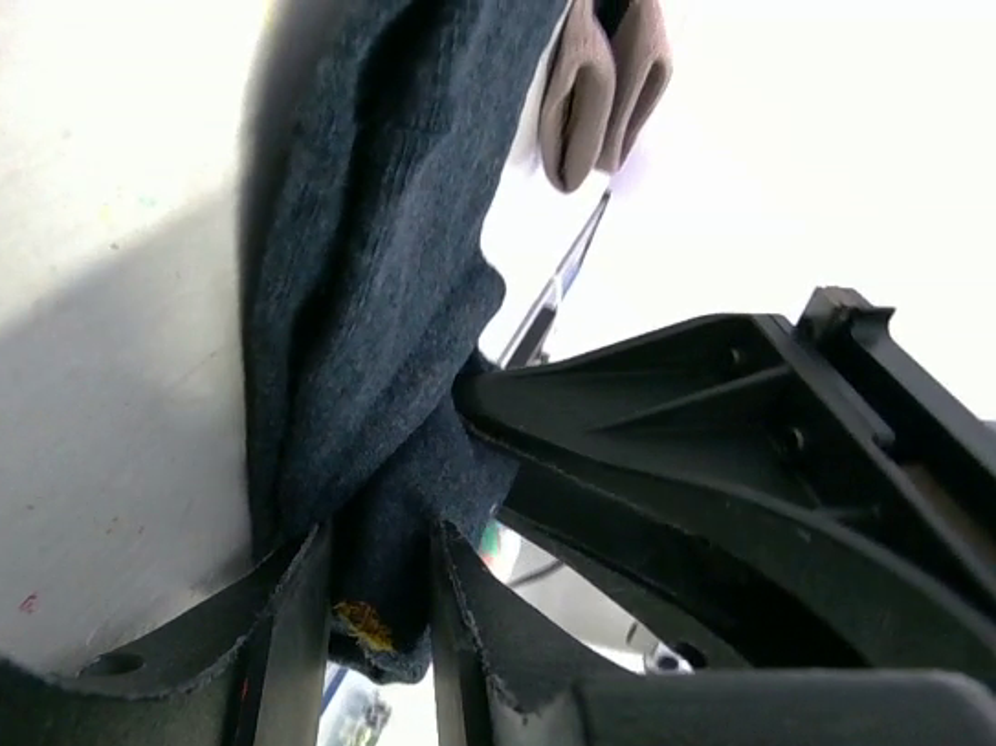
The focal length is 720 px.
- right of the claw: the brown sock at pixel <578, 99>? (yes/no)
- Yes
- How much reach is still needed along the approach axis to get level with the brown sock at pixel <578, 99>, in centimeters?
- About 11.4cm
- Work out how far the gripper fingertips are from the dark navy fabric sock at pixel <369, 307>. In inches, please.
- About 2.3in
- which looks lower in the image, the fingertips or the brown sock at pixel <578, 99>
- The fingertips
